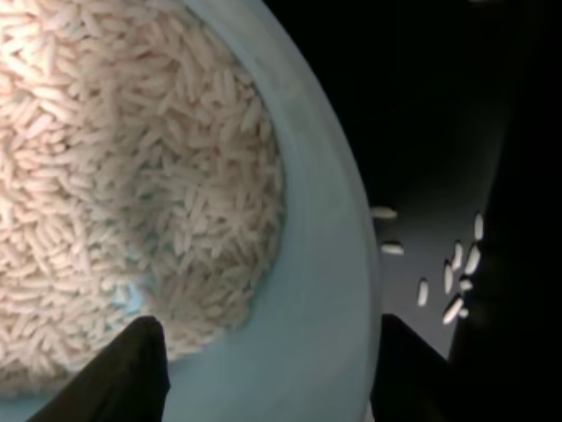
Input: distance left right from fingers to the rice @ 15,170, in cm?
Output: left: 4.6cm
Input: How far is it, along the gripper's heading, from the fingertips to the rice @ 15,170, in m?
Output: 0.017m
